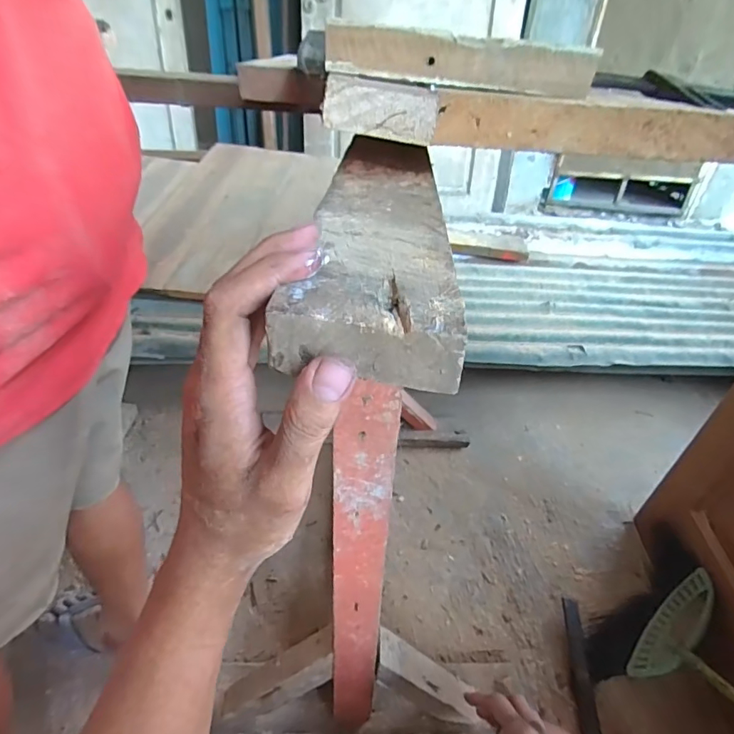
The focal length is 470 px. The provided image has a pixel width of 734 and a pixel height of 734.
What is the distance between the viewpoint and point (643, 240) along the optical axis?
2052mm

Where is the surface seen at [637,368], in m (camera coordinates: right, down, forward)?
(0.780, 0.005, 1.369)

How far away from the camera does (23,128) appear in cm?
29.4

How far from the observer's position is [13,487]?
0.442 m

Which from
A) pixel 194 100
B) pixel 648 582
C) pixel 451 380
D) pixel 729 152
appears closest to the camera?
pixel 451 380

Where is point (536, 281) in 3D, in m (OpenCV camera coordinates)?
(0.619, -0.313, 1.727)

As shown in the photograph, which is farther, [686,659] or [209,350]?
[686,659]

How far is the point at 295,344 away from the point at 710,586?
1.008 metres

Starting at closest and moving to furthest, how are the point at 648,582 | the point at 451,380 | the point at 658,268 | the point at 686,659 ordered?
the point at 451,380 → the point at 686,659 → the point at 648,582 → the point at 658,268

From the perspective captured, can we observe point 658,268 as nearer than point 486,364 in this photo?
No

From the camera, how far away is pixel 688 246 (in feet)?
6.927

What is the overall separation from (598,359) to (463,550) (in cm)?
71.2

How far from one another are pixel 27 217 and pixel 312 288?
23.1cm

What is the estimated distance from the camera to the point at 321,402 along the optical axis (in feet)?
0.645

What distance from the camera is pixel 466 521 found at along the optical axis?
113.0 cm

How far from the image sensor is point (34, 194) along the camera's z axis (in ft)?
1.016

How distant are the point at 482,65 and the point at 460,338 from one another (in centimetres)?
26.2

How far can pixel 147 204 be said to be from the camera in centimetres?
163.6

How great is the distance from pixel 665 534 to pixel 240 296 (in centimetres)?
108.7

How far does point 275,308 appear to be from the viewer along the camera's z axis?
0.196 metres

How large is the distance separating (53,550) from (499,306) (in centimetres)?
136.7

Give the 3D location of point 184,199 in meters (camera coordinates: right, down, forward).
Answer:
(-0.669, -0.611, 1.736)
